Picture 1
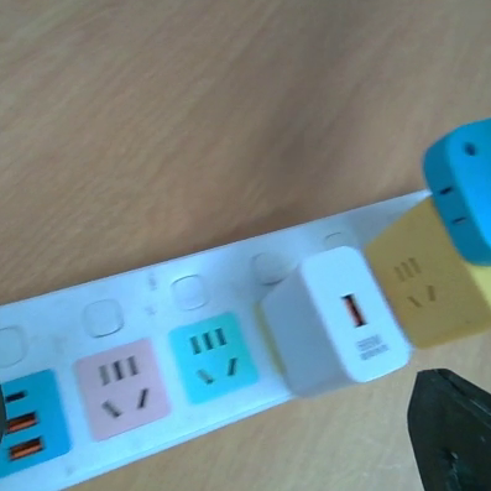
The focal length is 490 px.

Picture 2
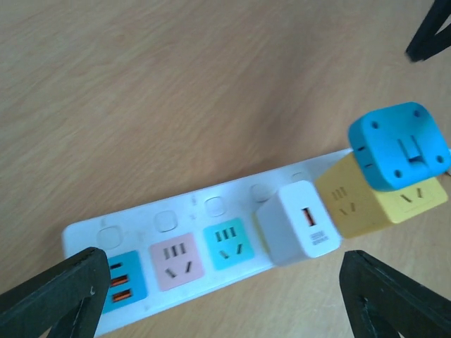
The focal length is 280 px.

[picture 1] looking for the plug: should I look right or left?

right

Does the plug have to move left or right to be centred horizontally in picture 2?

left

